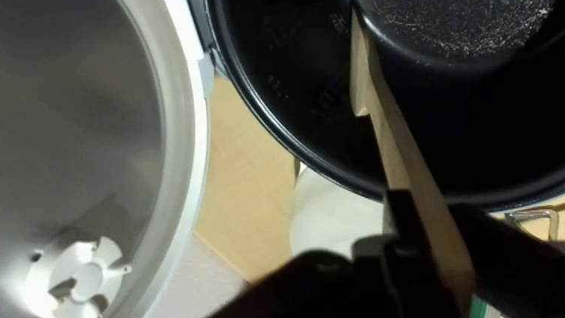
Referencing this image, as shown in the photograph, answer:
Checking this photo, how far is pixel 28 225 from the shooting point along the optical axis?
0.269 metres

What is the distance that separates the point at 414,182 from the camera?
0.160m

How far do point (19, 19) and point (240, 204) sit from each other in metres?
0.540

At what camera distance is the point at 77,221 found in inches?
11.35

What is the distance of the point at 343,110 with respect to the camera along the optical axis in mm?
390

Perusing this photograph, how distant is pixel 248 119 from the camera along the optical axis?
666mm

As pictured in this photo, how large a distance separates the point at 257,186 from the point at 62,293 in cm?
47.3

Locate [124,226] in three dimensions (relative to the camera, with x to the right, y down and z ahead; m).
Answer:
(-0.088, 0.038, 0.315)

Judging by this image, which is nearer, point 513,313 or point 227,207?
point 513,313

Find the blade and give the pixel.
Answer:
[362, 66]

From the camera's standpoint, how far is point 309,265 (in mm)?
118

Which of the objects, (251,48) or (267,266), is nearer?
(251,48)

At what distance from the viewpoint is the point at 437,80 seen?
1.415ft

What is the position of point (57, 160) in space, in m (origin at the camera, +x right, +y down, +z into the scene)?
(-0.109, 0.001, 0.277)

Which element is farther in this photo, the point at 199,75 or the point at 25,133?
the point at 199,75

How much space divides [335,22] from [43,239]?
25.9 centimetres

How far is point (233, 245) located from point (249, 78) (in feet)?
1.748

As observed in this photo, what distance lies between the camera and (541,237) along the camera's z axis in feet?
1.887
